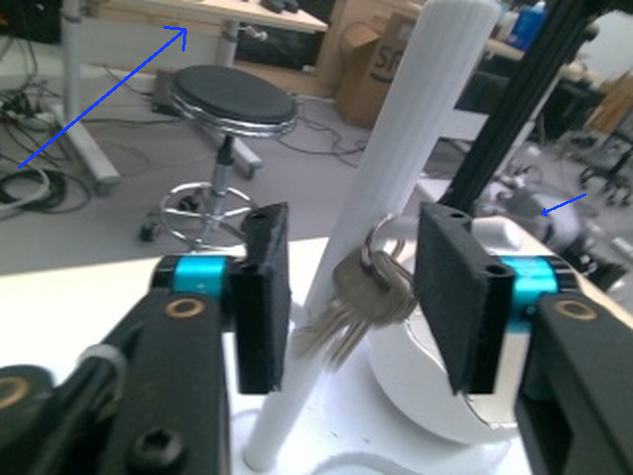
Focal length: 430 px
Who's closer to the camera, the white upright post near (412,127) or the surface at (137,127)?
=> white upright post near (412,127)
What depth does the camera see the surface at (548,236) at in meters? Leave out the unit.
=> 1.83
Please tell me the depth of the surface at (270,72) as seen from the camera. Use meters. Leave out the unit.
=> 2.61
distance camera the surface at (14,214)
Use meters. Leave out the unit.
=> 1.21
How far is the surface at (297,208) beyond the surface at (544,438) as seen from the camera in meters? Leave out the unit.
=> 1.63
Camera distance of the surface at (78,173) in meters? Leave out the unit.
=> 1.45
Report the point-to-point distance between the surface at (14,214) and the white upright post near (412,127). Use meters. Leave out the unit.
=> 1.40
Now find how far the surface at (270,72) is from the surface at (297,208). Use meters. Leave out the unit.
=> 1.29
